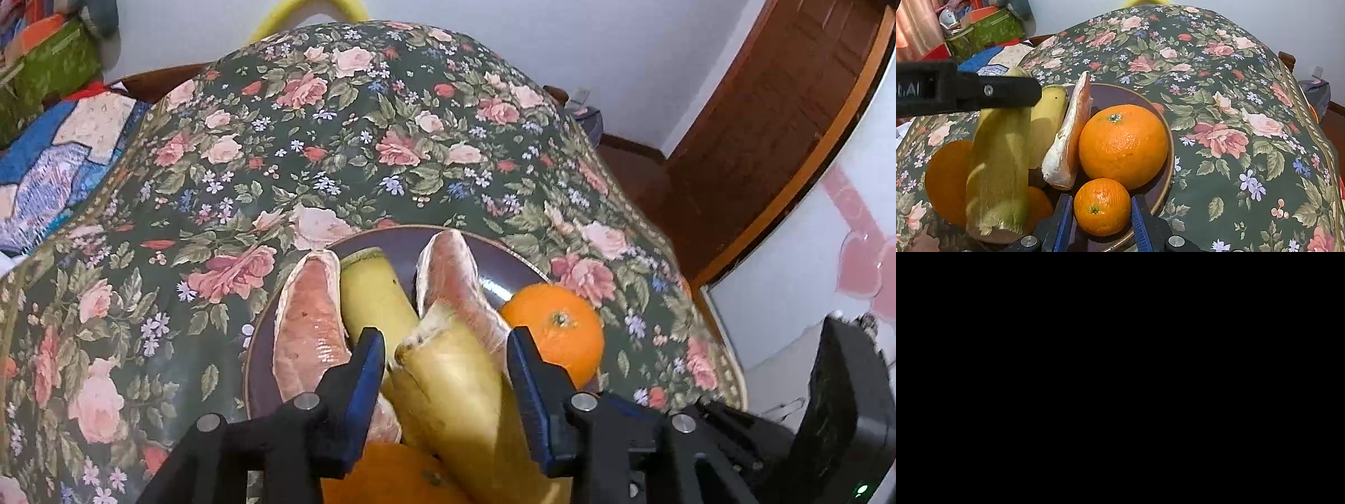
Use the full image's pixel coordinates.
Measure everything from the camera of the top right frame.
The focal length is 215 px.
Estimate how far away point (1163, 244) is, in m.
0.077
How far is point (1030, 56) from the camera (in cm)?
55.8
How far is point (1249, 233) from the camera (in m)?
0.117
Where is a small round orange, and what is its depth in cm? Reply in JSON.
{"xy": [1101, 206], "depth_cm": 10.8}
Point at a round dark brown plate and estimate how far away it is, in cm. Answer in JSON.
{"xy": [1159, 184], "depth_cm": 13.7}
